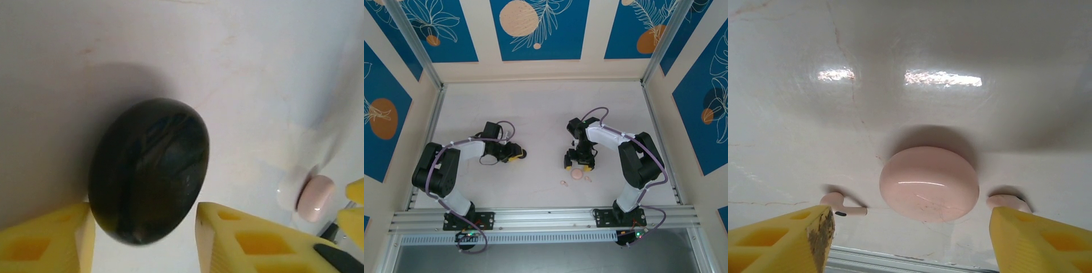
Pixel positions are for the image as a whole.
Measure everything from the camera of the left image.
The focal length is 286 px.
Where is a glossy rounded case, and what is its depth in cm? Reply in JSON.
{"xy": [149, 171], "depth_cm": 7.7}
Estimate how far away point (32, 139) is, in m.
0.074
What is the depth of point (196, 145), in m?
0.089
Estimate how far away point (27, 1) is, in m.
0.063
